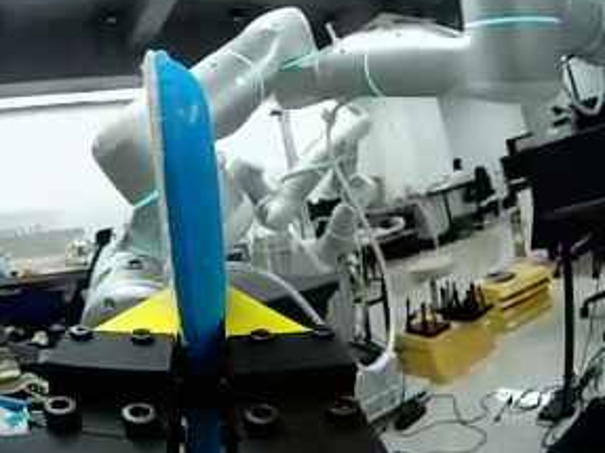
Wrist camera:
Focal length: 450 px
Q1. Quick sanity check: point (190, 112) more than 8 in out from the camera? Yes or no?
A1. No

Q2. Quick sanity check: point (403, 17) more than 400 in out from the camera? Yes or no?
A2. No

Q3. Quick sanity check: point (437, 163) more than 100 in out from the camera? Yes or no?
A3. Yes

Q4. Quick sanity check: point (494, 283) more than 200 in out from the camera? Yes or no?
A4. No

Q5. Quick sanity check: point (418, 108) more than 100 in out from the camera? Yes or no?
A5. Yes

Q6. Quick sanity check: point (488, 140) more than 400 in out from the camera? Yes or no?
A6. No

